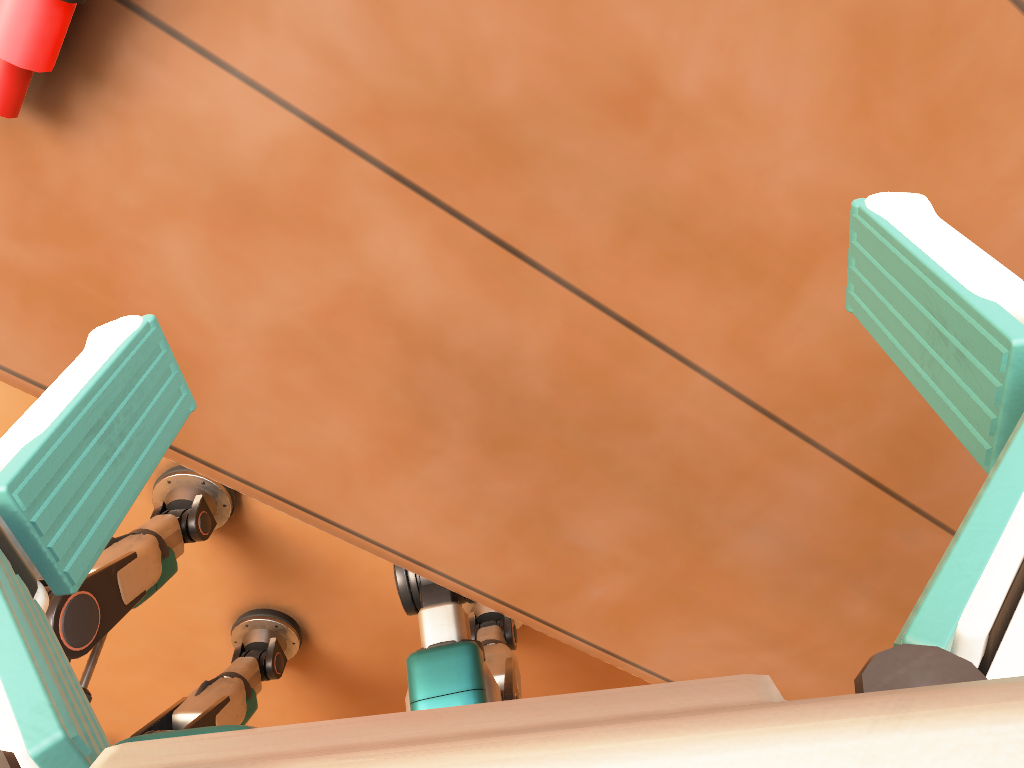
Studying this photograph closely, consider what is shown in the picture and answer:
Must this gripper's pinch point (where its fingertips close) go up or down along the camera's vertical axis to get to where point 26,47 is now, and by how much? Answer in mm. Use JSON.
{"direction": "up", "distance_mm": 72}

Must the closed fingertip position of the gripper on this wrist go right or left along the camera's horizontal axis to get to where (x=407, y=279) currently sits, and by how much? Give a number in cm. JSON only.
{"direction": "left", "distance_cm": 3.2}

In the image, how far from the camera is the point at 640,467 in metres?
0.31

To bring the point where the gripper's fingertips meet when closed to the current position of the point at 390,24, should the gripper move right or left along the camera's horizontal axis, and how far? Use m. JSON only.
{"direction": "left", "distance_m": 0.031}

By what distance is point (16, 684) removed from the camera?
0.289 feet

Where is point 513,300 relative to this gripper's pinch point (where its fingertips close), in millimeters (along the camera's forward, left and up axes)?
(100, -3, 12)

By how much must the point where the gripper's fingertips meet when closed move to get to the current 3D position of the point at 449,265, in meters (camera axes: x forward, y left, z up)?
(0.093, 0.018, 0.023)

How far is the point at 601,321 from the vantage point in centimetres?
27.6

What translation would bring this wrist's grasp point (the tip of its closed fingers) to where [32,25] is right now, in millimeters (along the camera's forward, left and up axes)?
(36, 121, 77)

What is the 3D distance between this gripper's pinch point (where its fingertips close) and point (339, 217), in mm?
105

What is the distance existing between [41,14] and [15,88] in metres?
0.03

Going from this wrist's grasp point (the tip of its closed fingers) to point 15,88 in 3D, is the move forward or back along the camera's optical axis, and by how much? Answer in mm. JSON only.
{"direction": "forward", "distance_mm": 49}

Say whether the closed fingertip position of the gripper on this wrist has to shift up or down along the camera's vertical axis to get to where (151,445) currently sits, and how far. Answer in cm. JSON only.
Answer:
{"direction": "down", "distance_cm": 2.9}

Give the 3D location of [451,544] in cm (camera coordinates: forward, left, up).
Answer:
(33.4, 2.5, -6.7)

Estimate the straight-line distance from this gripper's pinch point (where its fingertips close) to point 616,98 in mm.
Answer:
99

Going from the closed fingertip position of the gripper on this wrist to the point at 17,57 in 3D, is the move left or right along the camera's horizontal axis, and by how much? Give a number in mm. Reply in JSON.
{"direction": "left", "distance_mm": 128}

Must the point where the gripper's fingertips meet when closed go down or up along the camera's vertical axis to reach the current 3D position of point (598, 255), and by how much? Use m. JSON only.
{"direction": "up", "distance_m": 0.026}

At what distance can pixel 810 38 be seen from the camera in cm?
22.7
